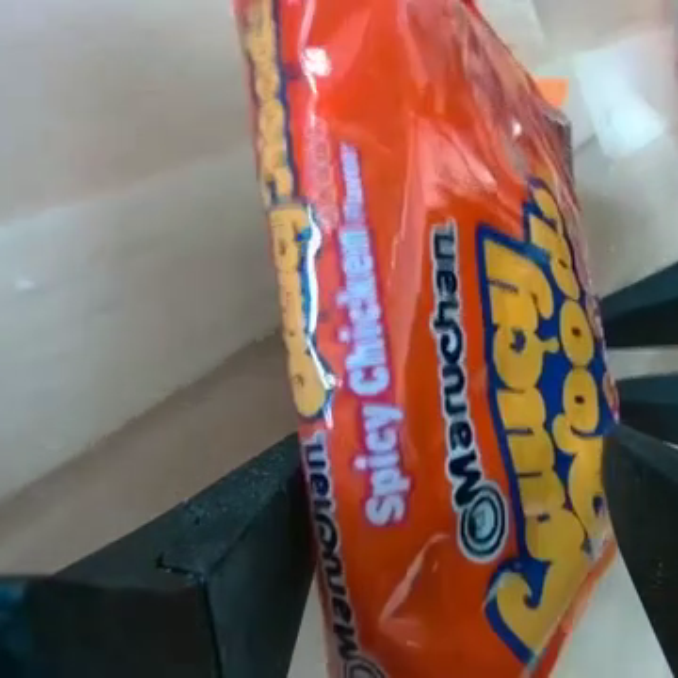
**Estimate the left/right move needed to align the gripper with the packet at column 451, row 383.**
Left 0.4 centimeters

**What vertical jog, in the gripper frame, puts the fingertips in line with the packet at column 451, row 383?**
Up 1.9 centimeters

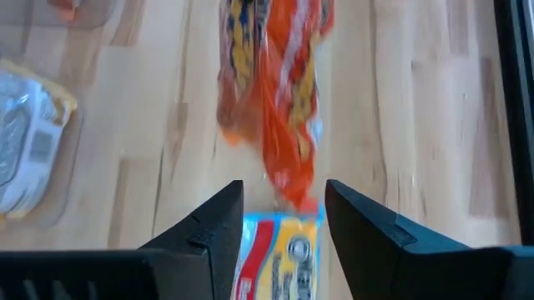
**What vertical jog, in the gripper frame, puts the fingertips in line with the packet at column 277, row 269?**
Down 11.9 centimeters

